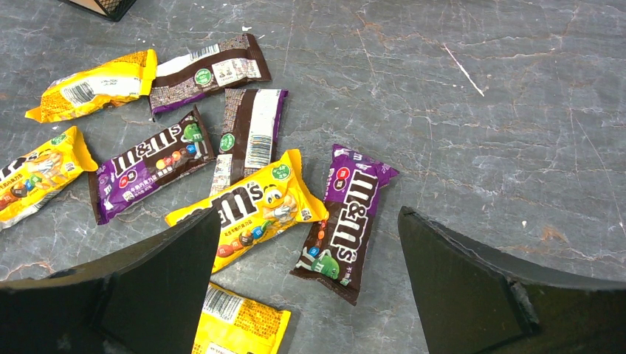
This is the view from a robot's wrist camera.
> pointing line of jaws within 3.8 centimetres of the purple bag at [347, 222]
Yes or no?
no
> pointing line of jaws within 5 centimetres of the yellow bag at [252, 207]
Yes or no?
no
